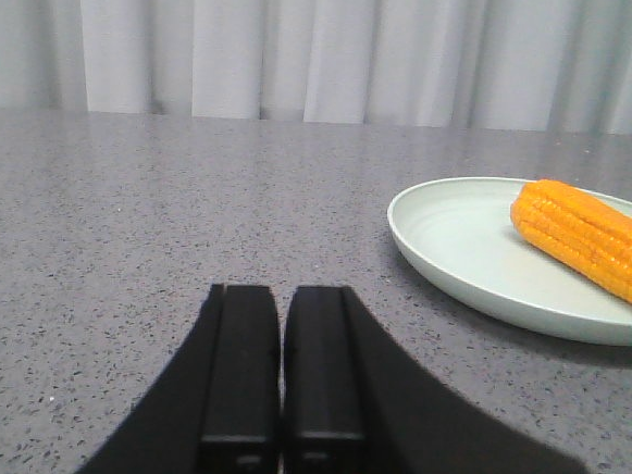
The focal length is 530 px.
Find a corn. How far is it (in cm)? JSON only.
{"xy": [558, 217], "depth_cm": 34.5}
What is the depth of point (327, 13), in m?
0.652
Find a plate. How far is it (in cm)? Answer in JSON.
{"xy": [454, 232], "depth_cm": 38.2}
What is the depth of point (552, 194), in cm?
35.5
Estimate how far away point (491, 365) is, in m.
0.253
